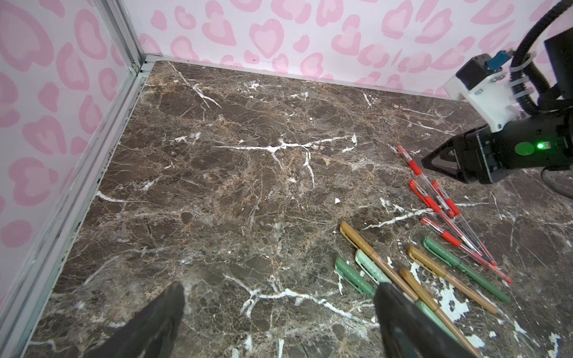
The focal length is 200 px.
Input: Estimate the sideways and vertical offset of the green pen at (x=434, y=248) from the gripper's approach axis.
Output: 24.4 centimetres right and 14.6 centimetres down
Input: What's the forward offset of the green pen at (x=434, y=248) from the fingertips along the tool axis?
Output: 17.3 centimetres
